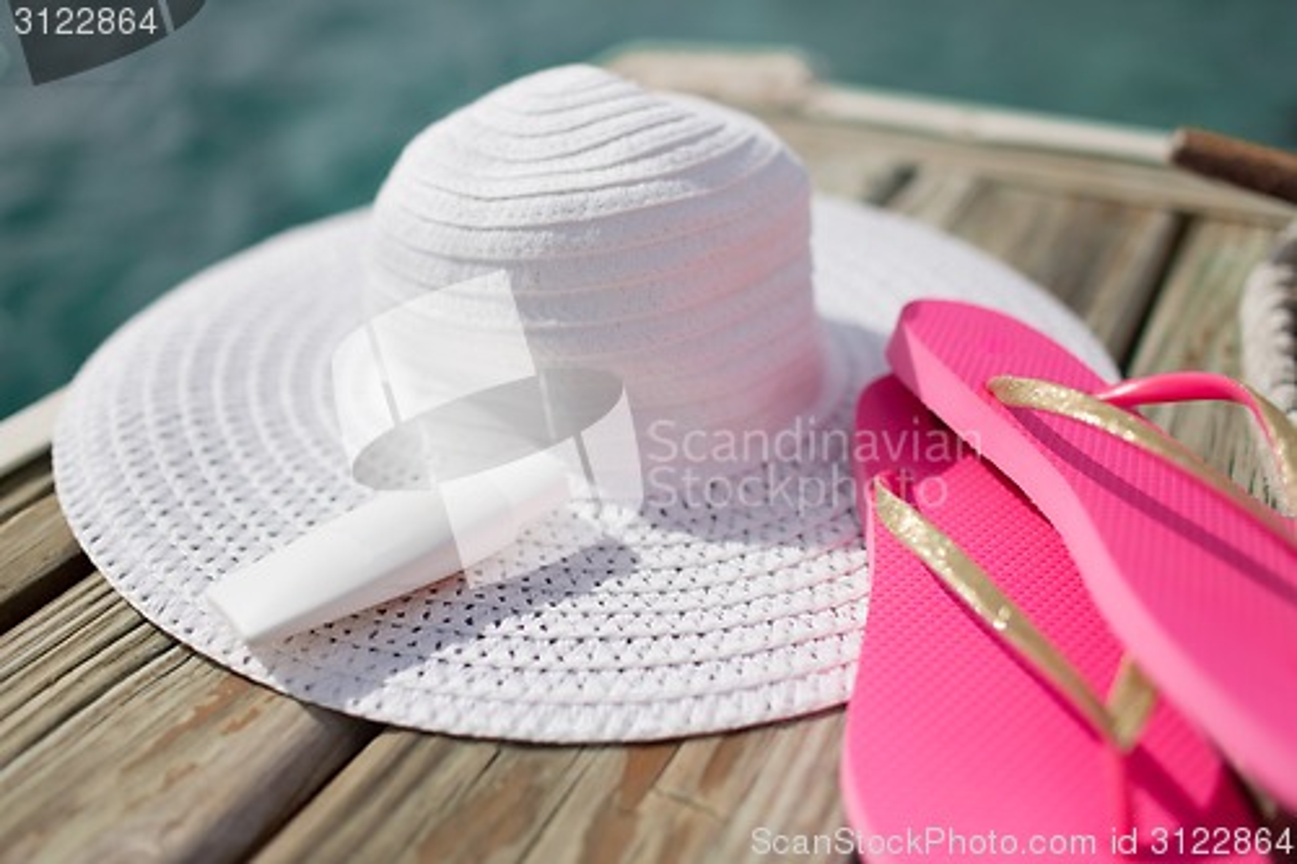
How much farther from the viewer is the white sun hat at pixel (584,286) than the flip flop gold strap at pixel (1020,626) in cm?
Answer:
9.1 cm
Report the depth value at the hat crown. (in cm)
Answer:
67.7 cm
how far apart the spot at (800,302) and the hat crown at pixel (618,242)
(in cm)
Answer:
9.5 cm
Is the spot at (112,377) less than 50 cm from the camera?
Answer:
nope
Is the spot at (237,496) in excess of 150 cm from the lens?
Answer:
nope
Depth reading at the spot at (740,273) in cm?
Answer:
70.5 cm
